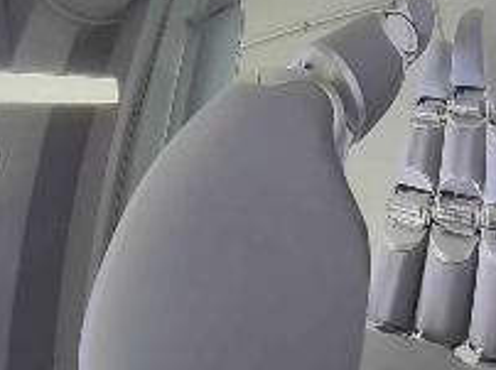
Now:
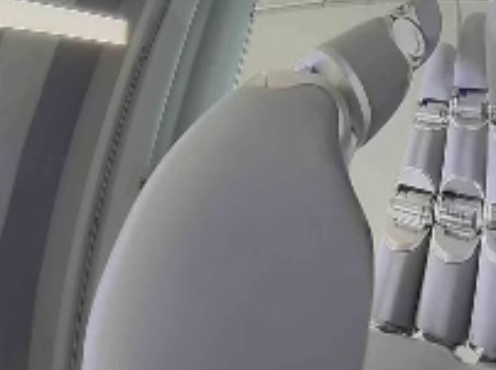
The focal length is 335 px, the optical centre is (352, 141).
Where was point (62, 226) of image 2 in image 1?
[74, 290]
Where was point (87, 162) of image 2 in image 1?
[92, 223]
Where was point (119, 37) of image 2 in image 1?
[110, 96]
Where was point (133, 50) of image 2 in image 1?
[125, 106]
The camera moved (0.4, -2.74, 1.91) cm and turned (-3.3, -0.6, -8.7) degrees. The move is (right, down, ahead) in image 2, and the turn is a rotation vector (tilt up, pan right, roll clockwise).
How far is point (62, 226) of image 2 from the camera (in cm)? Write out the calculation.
Same point in image 1: (74, 290)
Lens distortion: too large to triangulate
Depth by eye ≈ 106.0 cm
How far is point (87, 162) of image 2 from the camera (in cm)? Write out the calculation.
Same point in image 1: (92, 223)
Lens distortion: too large to triangulate
Depth by eye ≈ 115.5 cm
